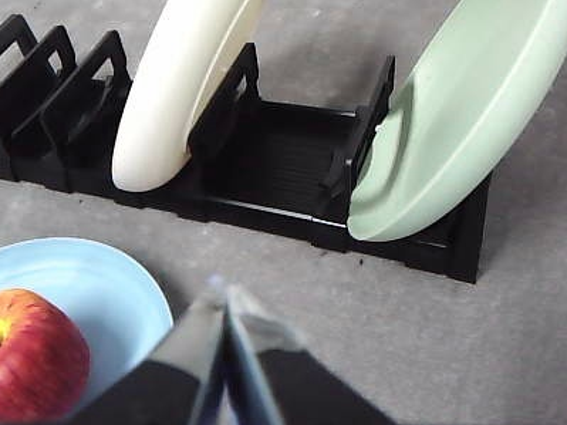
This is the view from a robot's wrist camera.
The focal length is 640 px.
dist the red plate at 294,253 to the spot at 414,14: not in frame
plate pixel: 103,284
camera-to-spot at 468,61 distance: 41.7 centimetres
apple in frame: true
